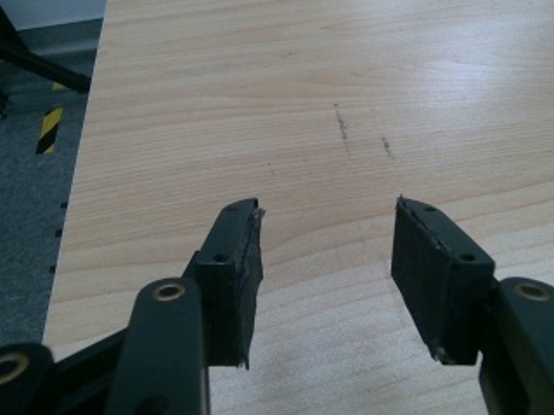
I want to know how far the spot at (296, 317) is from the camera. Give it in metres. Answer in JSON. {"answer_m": 0.153}
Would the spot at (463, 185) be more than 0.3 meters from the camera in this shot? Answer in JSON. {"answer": false}
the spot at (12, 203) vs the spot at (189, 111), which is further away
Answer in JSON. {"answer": "spot at (12, 203)"}
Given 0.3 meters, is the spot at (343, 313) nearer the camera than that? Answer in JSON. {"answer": true}
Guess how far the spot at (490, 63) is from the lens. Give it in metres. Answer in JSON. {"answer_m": 0.232}
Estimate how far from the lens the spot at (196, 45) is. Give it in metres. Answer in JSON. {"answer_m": 0.263}
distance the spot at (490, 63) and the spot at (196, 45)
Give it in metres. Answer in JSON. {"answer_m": 0.195}
